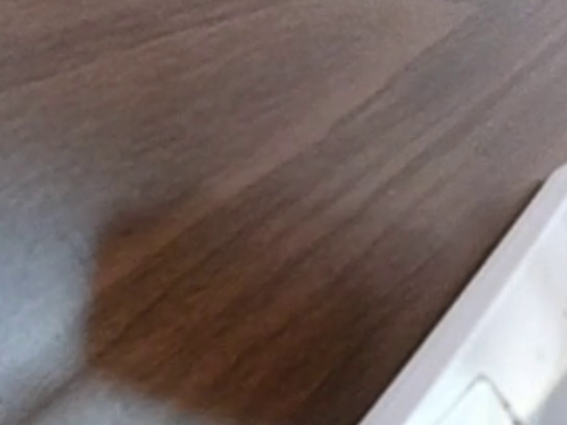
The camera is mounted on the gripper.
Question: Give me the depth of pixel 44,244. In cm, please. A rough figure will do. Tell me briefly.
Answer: 12 centimeters.

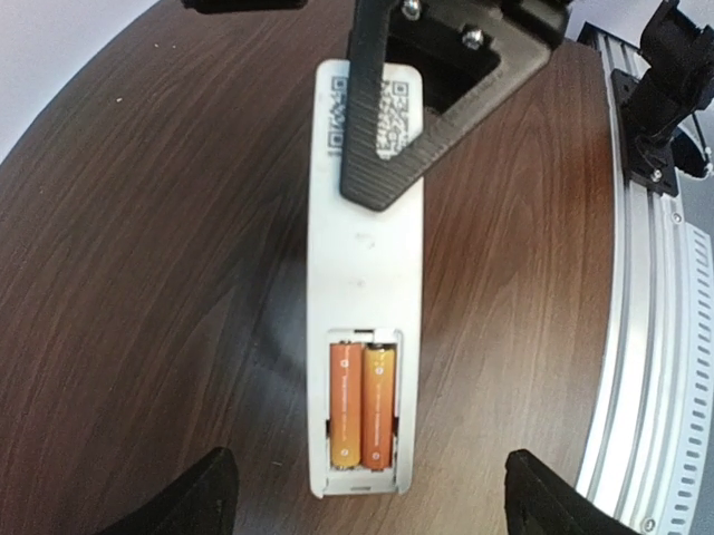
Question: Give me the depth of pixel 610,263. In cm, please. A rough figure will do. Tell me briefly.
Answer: 26 centimeters.

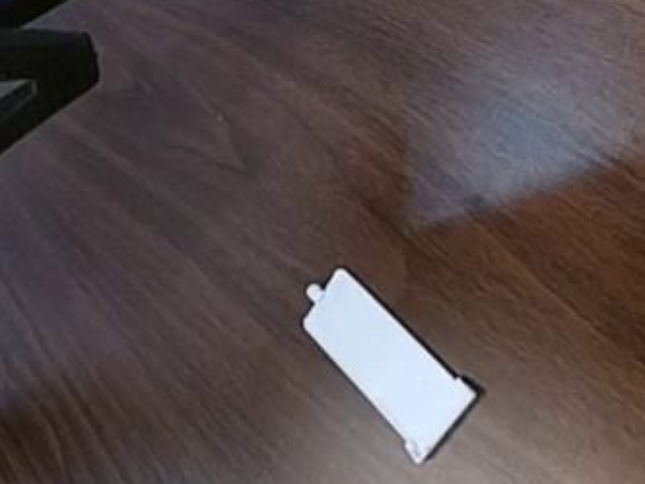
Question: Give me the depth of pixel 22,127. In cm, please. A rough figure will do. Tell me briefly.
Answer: 15 centimeters.

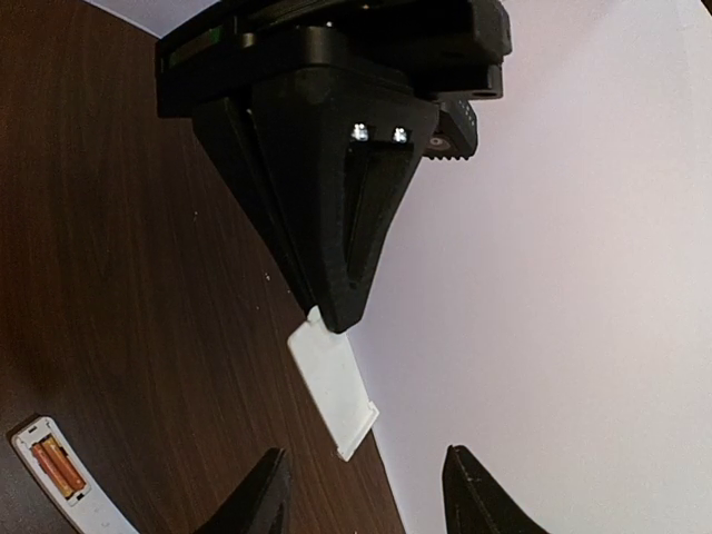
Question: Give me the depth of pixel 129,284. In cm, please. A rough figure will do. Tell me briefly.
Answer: 31 centimeters.

